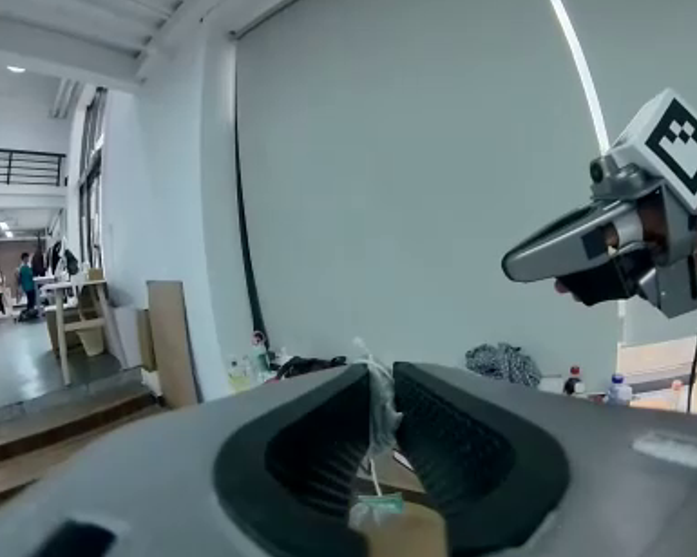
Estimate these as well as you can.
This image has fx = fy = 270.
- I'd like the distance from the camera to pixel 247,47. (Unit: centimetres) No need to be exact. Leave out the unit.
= 135
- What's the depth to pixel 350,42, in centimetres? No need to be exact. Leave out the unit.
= 100
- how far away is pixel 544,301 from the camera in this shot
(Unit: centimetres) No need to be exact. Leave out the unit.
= 82
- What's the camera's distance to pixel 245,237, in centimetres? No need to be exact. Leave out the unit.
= 157
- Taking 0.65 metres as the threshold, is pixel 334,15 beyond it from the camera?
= yes
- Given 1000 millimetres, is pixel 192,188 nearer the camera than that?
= no
